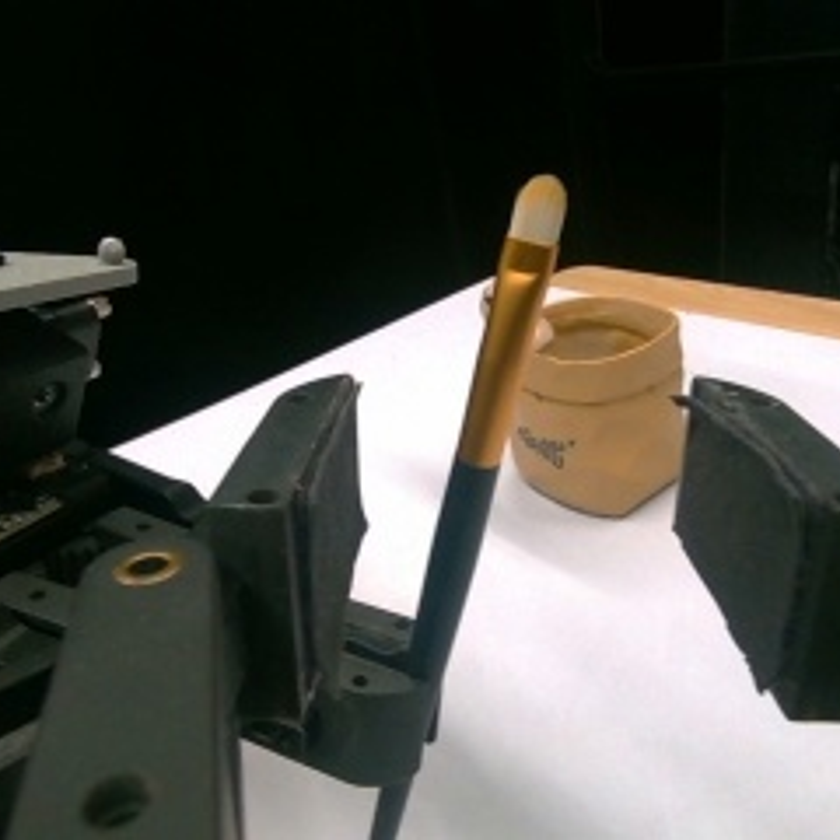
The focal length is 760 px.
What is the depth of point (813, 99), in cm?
139.2
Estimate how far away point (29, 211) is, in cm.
90.3
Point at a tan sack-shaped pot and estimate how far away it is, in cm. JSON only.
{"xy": [600, 428], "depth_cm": 31.4}
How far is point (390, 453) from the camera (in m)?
0.424
